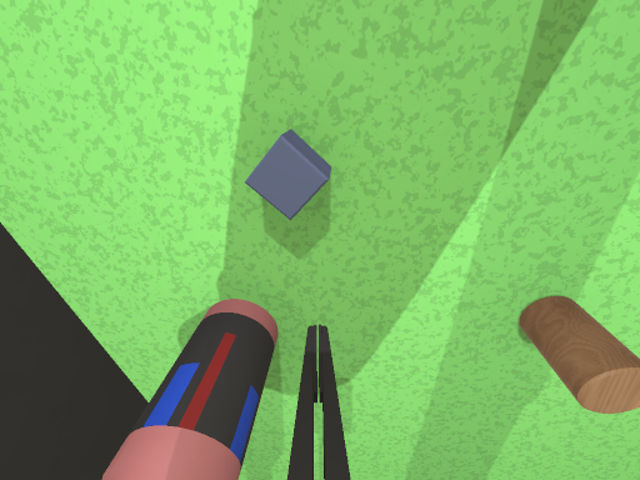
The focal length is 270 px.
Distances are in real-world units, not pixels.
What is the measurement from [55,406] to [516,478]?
26.27 inches

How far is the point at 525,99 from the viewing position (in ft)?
0.447

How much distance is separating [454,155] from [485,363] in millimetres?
175

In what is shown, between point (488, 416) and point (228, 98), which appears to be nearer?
point (228, 98)

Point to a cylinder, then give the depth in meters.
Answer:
(584,355), 0.151 meters

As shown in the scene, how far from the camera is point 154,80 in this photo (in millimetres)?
145

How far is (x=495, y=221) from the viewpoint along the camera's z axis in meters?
0.167

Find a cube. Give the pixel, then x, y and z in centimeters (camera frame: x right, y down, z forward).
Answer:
[289, 174], at (-1.5, -3.2, 13.2)

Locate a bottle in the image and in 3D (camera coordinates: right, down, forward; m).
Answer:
[204, 401], at (-0.060, 0.084, 0.142)

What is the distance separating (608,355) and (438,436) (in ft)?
0.632

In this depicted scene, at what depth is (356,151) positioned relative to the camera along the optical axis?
154mm

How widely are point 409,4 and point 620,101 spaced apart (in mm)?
114

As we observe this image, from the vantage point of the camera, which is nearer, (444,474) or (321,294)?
(321,294)

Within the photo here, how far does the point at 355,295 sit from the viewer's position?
0.660ft

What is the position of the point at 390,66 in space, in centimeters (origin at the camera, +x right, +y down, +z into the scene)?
(3.5, -8.5, 13.4)

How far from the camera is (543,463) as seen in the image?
0.283 metres

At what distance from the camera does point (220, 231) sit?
185mm

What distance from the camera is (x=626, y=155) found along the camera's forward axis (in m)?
0.144

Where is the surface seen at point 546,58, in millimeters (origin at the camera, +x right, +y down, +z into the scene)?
(107, -85, 128)

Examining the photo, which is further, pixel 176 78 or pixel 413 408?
pixel 413 408
